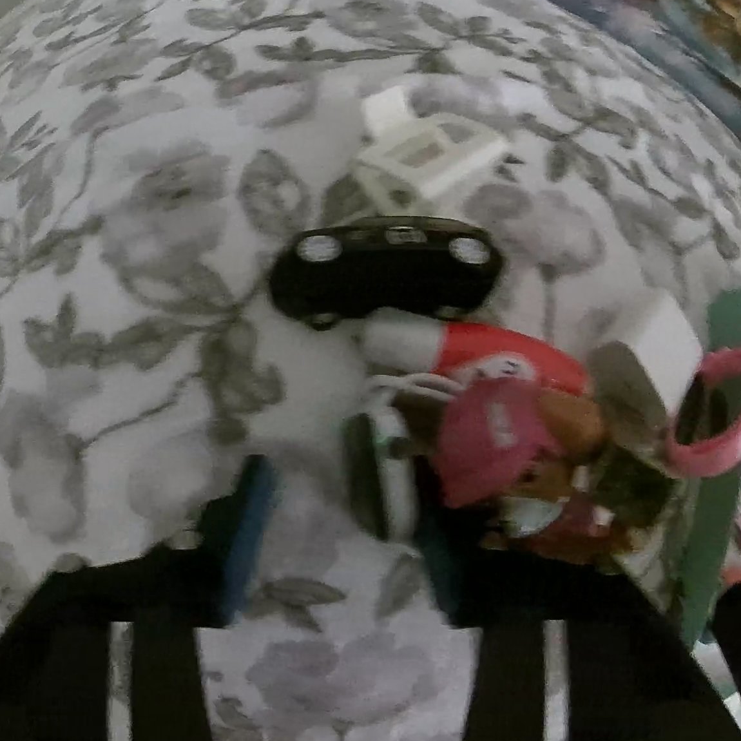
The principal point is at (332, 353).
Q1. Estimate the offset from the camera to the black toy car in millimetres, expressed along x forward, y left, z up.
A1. (108, -22, 28)

